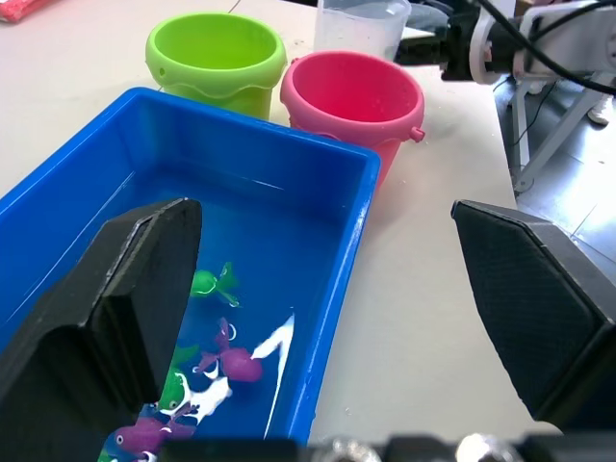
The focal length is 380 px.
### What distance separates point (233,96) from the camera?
Approx. 30.0 centimeters.

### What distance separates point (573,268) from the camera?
Approx. 6.3 centimeters.

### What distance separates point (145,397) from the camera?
Approx. 7.0 centimeters.

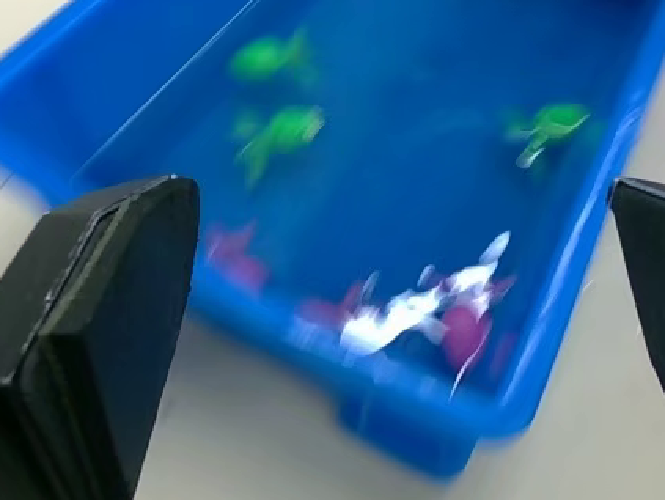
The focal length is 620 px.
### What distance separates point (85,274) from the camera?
Approx. 6.5 centimeters.

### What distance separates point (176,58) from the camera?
Approx. 26.9 centimeters.

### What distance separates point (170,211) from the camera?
Approx. 8.5 centimeters.

